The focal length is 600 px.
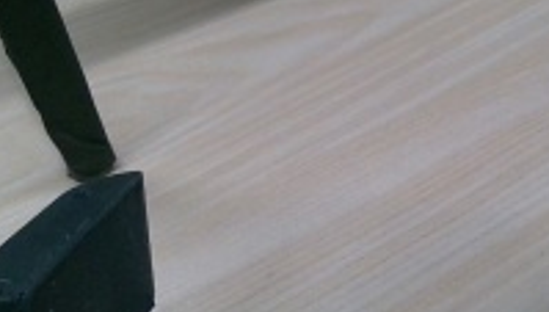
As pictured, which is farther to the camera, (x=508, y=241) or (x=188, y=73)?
(x=188, y=73)

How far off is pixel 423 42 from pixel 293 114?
7.6 centimetres

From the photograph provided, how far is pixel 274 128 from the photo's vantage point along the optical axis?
0.802 ft

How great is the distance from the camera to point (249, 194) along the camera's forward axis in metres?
0.219

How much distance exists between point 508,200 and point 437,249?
35 millimetres

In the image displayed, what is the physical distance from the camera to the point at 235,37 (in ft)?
0.962

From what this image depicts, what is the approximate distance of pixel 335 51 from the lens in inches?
10.95

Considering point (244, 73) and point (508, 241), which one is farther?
point (244, 73)

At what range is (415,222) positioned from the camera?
0.663 feet

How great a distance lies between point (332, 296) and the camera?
18.5 centimetres

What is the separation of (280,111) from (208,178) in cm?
4.5

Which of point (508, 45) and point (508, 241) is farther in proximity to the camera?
point (508, 45)

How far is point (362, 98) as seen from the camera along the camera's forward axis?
9.92 inches

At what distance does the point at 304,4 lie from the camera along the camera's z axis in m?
0.309

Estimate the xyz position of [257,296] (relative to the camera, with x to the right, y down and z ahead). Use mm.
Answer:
(-5, 44, 188)

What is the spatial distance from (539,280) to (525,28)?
0.469 ft

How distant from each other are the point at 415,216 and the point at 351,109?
62 mm

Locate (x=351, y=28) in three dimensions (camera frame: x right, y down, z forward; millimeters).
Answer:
(38, -61, 289)

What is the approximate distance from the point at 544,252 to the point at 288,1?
18.5cm

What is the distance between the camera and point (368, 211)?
8.18 inches

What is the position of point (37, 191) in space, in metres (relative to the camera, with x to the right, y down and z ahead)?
(-0.089, 0.014, 0.235)
